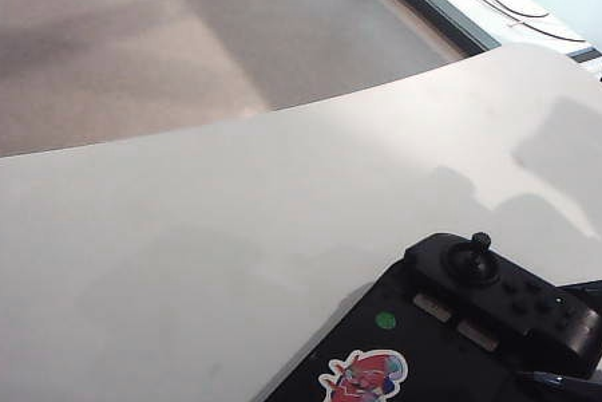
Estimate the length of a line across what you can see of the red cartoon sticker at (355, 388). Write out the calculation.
Actual size ~ 3.5 cm
Edges: (324, 388), (399, 388)
Apparent size = 399 - 324 = 75 px
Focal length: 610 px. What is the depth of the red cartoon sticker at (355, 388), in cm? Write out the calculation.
Depth = focal length * actual size / apparent size = 610 * 3.5 / 75 = 28.5 cm
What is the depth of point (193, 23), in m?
1.720
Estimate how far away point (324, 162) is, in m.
0.411
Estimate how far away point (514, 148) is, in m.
0.461
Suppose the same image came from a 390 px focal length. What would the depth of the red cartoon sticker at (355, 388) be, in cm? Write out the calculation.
Depth = focal length * actual size / apparent size = 390 * 3.5 / 75 = 18.2 cm
